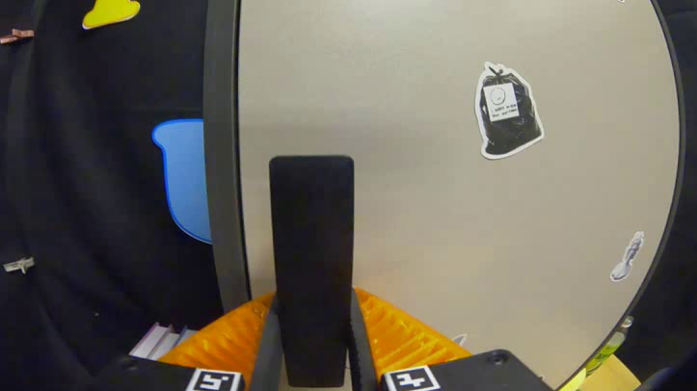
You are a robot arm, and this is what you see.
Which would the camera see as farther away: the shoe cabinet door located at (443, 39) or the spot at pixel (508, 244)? Probably the spot at pixel (508, 244).
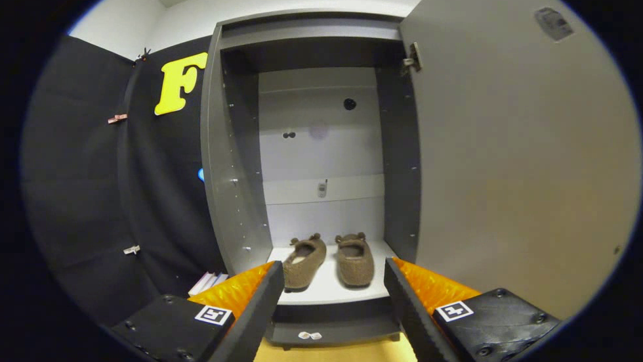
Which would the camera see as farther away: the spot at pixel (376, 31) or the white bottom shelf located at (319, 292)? Probably the white bottom shelf located at (319, 292).
